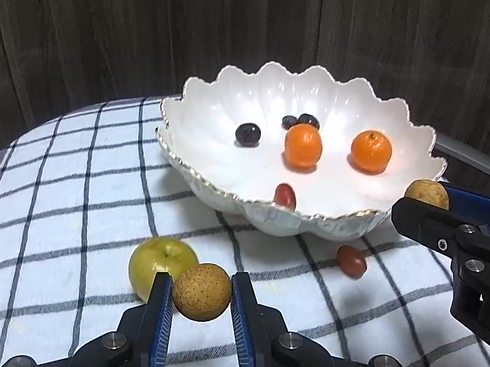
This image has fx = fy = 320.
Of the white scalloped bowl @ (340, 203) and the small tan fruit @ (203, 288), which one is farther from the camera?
The white scalloped bowl
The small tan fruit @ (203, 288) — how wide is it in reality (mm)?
22 millimeters
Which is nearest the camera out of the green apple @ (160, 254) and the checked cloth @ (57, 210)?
The green apple
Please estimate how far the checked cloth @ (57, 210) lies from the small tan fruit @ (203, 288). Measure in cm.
22.8 centimeters
